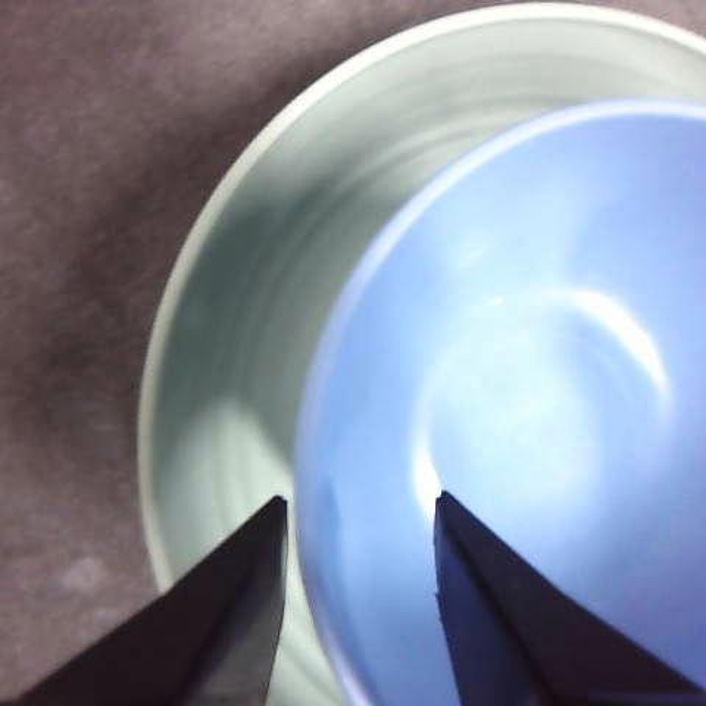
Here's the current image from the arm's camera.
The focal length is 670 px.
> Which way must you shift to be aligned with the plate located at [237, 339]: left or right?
Left.
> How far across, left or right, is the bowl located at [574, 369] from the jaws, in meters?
0.053 meters to the right.
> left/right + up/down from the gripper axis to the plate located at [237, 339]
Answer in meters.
0.030 meters to the left, then 0.021 meters up.
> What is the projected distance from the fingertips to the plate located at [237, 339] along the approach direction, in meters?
0.037 meters.
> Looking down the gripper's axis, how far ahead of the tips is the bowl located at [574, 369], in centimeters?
5.5 centimeters.
